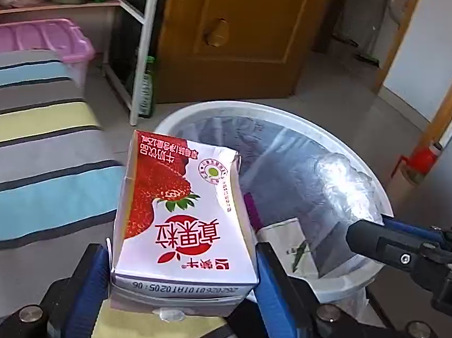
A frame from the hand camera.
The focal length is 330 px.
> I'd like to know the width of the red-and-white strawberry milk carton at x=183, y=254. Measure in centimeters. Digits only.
5.1
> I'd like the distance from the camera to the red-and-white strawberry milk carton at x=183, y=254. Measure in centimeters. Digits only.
10.7
